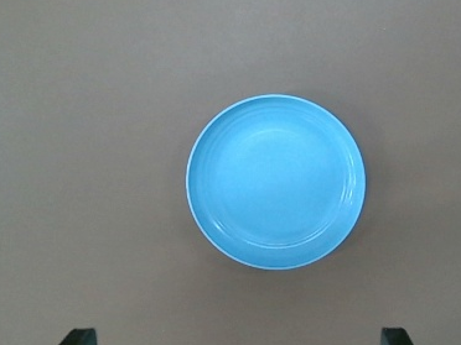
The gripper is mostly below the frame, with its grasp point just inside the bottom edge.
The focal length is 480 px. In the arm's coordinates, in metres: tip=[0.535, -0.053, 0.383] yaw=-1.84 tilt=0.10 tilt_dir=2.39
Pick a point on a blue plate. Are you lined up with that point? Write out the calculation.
Blue plate: pixel (275, 171)
Going straight down, the gripper lands at: (277, 151)
Offset right in the picture: about -0.002 m
Offset up in the picture: about -0.022 m
Picture right, in the arm's axes = (cos(yaw), sin(yaw)) = (cos(-1.84), sin(-1.84)) = (-0.266, -0.964)
Picture up, in the arm's axes = (-sin(yaw), cos(yaw)) = (0.964, -0.266)
Move = offset right * picture right + offset up * picture up = -0.002 * (-0.266, -0.964) + (-0.022) * (0.964, -0.266) = (-0.021, 0.008) m
Target = tip + move = (0.535, -0.053) + (-0.021, 0.008) = (0.514, -0.045) m
Length of the move = sqrt((-0.021)^2 + 0.008^2) = 0.022 m
Lined up (within 0.02 m)? 0.022 >= 0.02, so no
